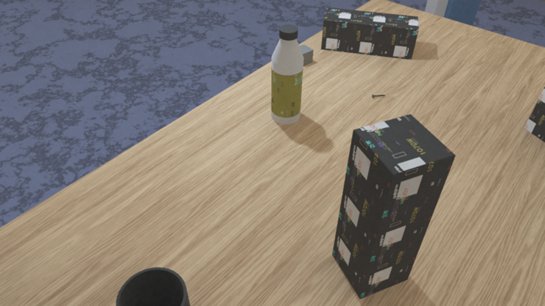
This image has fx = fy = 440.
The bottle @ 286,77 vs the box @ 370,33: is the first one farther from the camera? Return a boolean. false
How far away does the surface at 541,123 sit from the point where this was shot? 0.754 metres
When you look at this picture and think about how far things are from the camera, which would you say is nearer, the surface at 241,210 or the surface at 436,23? the surface at 241,210
